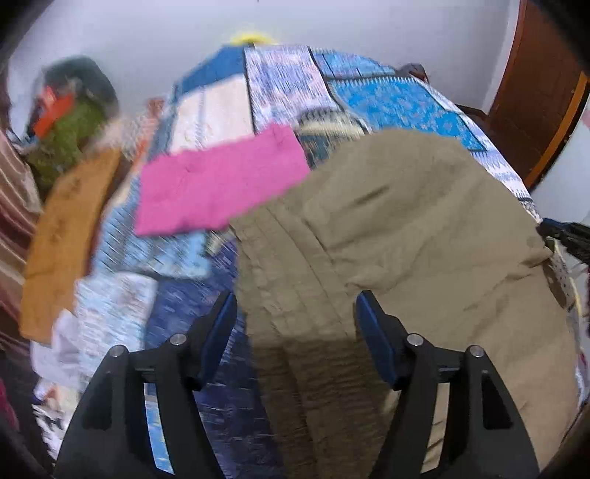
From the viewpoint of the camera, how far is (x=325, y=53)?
44.7 cm

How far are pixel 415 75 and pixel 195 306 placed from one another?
100.9 cm

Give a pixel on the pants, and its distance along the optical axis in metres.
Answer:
(406, 228), 0.149 metres

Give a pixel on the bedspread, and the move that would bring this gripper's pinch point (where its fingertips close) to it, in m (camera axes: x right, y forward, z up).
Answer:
(402, 103), offset (0.204, 0.214, 0.292)

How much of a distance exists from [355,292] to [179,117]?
46.9 cm

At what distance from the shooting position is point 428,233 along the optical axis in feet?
0.475

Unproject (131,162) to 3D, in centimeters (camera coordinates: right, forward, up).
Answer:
(-48.2, 50.8, 22.1)

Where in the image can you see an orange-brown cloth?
(63,240)

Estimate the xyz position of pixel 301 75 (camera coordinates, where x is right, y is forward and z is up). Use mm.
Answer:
(11, 404, 355)

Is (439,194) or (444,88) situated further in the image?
(444,88)

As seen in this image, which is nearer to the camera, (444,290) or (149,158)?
(444,290)

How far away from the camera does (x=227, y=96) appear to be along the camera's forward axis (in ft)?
1.258

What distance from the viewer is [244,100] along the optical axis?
0.382 m

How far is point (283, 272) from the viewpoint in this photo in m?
0.138

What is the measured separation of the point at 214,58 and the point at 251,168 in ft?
1.414

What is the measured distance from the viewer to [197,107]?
1.247 feet

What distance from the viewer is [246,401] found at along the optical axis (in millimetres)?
116

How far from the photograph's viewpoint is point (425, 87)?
381 millimetres

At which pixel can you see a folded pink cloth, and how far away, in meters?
[218, 184], 0.293 meters

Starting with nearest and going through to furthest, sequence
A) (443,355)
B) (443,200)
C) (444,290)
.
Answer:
(443,355)
(444,290)
(443,200)

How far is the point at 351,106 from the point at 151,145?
40.7 centimetres
